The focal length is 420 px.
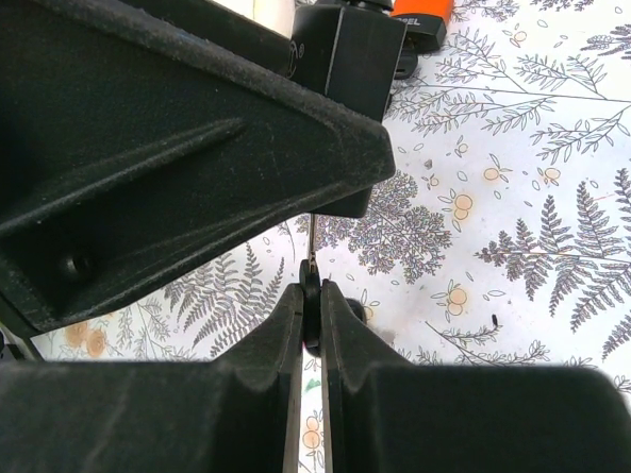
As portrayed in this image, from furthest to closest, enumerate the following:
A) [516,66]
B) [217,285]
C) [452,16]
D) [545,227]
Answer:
[217,285] > [452,16] > [516,66] > [545,227]

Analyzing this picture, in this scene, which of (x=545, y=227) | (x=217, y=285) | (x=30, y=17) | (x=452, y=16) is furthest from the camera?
(x=217, y=285)

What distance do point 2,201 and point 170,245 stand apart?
31mm

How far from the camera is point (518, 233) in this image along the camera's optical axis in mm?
244

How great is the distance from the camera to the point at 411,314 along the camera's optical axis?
26.4 cm

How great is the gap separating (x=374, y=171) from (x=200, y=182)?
38mm

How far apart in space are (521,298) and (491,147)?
3.81 inches

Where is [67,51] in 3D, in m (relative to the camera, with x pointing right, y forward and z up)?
(-0.042, 0.070, 0.031)

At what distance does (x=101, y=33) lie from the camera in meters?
0.07

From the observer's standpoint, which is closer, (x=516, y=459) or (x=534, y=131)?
(x=516, y=459)

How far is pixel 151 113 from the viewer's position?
78mm

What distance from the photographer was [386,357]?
3.18 inches

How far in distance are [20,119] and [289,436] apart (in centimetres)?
7.1

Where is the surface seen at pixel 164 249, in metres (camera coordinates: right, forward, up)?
(-0.033, 0.092, -0.003)

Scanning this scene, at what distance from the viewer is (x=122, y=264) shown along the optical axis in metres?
0.09

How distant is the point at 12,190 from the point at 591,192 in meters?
0.26

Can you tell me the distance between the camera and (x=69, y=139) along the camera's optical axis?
0.254ft

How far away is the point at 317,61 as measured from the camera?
97 mm

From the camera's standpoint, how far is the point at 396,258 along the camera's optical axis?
278 millimetres

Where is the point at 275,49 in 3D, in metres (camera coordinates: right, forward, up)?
(-0.013, 0.137, 0.061)

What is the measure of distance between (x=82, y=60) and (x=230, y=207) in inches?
1.51

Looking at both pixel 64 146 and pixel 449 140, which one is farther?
pixel 449 140

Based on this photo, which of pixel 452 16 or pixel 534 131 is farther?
pixel 452 16
